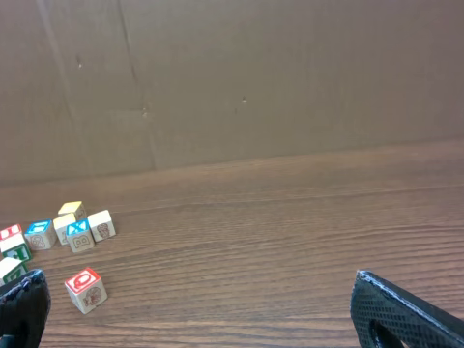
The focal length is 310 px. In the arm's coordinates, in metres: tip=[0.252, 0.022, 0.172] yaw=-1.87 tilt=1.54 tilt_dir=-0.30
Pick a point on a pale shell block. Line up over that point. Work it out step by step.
Pale shell block: at (101, 222)
Where the gripper would land: below the picture
Error right in the picture ≈ -0.166 m
Error up in the picture ≈ 0.297 m
Picture right, in the arm's axes = (cos(yaw), sin(yaw)) = (cos(-1.87), sin(-1.87)) = (-0.295, -0.956)
Picture up, in the arm's axes = (-sin(yaw), cos(yaw)) = (0.956, -0.295)
Move = error right · picture right + error up · picture up = -0.166 · (-0.295, -0.956) + 0.297 · (0.956, -0.295) = (0.333, 0.071) m
New position = tip + move = (0.252, 0.022) + (0.333, 0.071) = (0.585, 0.093) m
Distance to move = √(0.333² + 0.071²) = 0.340 m
Already lined up (within 0.02 m)? 0.340 ≥ 0.02, so no
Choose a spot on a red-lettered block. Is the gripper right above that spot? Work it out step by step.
Red-lettered block: at (83, 285)
Where the gripper would land: below the picture
Error right in the picture ≈ -0.149 m
Error up in the picture ≈ 0.175 m
Picture right, in the arm's axes = (cos(yaw), sin(yaw)) = (cos(-1.87), sin(-1.87)) = (-0.295, -0.956)
Picture up, in the arm's axes = (-sin(yaw), cos(yaw)) = (0.956, -0.295)
Move = error right · picture right + error up · picture up = -0.149 · (-0.295, -0.956) + 0.175 · (0.956, -0.295) = (0.211, 0.091) m
New position = tip + move = (0.252, 0.022) + (0.211, 0.091) = (0.463, 0.113) m
Distance to move = √(0.211² + 0.091²) = 0.230 m
Lined up (within 0.02 m)? 0.230 ≥ 0.02, so no
